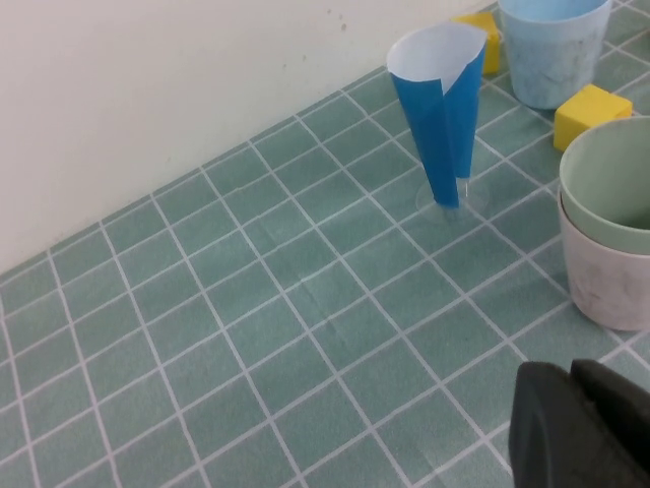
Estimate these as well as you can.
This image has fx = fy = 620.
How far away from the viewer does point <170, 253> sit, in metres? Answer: 0.492 metres, roughly.
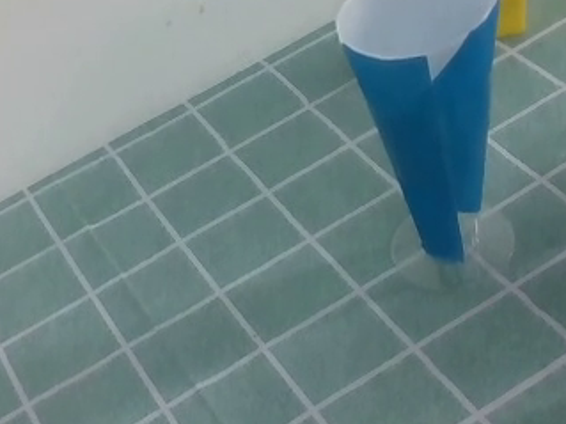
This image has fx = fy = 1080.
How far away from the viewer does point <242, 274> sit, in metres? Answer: 0.487 metres, roughly.
